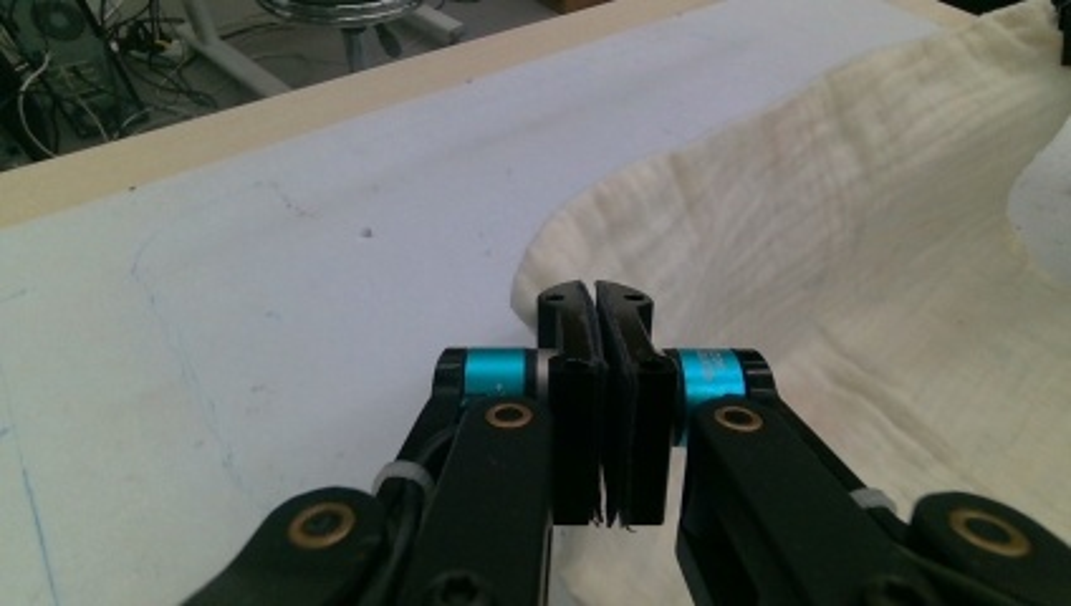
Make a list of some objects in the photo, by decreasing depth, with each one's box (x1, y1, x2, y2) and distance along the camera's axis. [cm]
- cream cloth: [513, 0, 1071, 606], 22.0 cm
- black cable: [414, 424, 457, 467], 9.4 cm
- black cable: [359, 482, 424, 606], 7.1 cm

